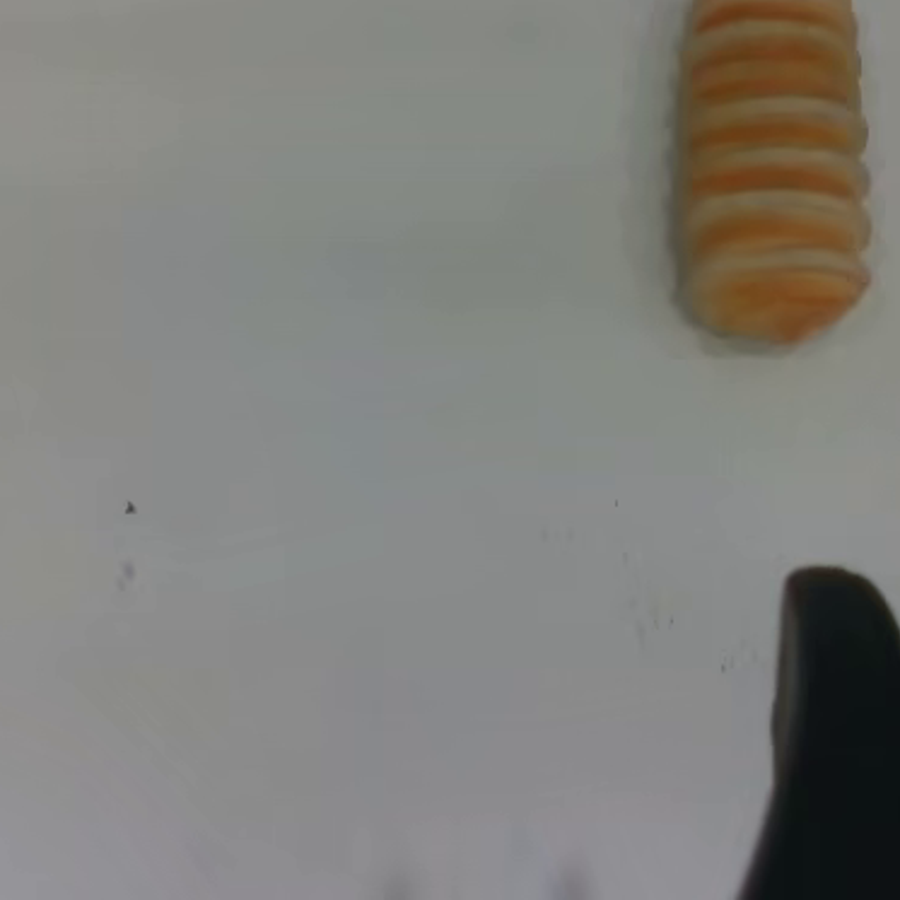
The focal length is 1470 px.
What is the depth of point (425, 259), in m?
0.510
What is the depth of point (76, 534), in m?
0.467
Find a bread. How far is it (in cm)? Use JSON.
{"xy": [770, 182], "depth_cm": 48.5}
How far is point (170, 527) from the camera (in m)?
0.469
